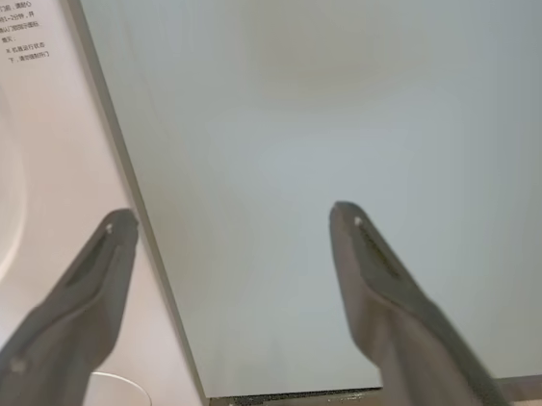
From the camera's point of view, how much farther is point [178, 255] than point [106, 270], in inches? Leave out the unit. 12.8
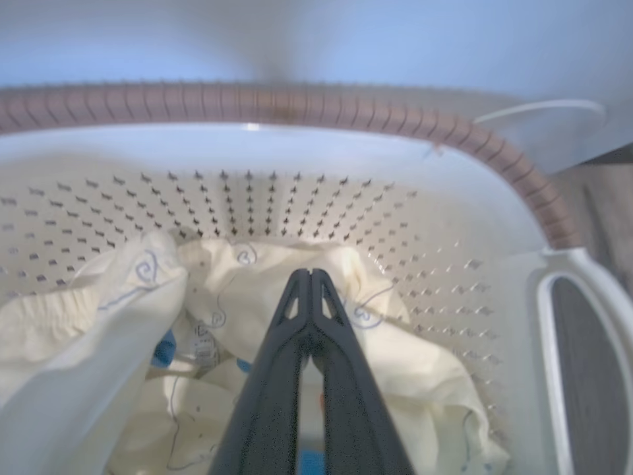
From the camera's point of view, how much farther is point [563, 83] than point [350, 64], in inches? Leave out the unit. 0.9
